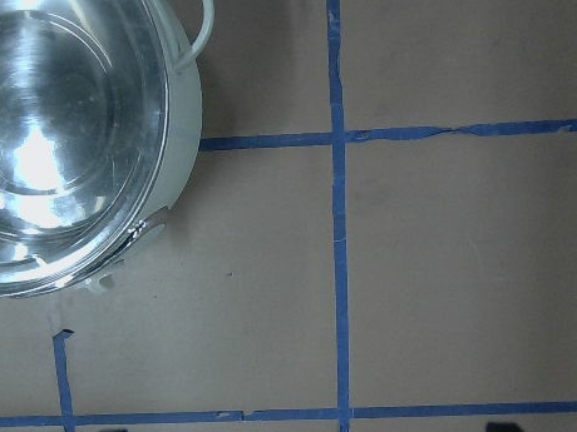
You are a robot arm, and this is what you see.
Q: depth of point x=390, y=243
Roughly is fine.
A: About 48 cm from the camera.
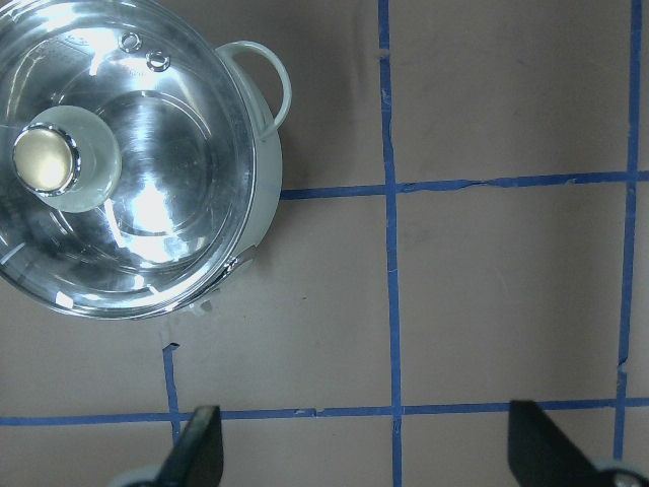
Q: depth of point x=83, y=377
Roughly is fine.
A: About 52 cm from the camera.
